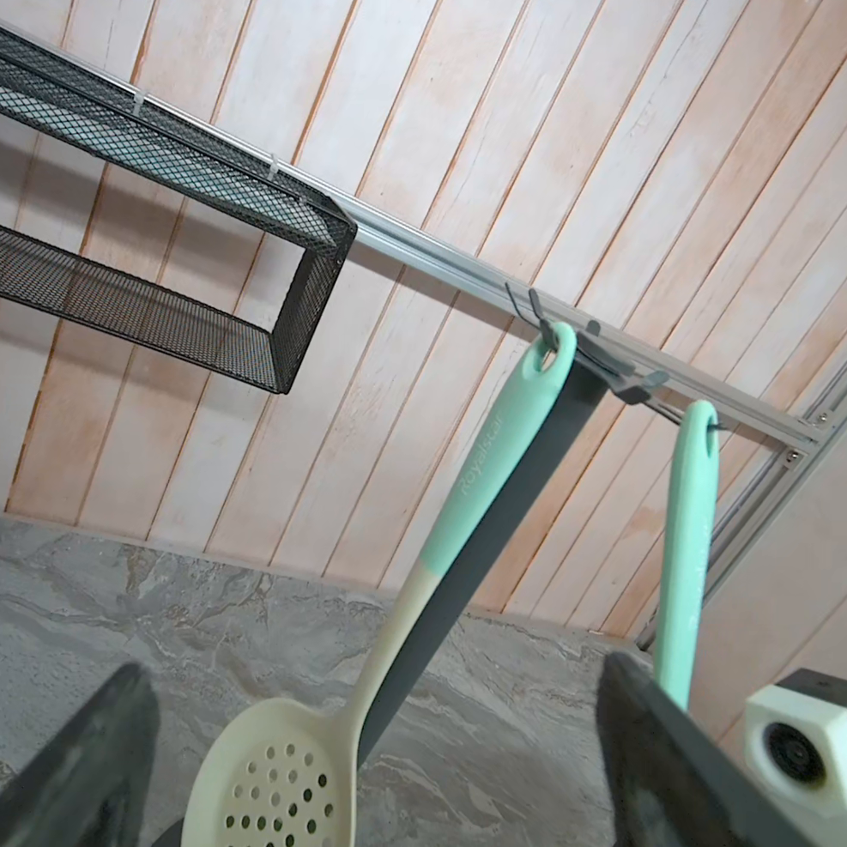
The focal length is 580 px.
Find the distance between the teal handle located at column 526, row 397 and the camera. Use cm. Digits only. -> 20.8
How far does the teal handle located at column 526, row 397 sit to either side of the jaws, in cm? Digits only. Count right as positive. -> 5.3
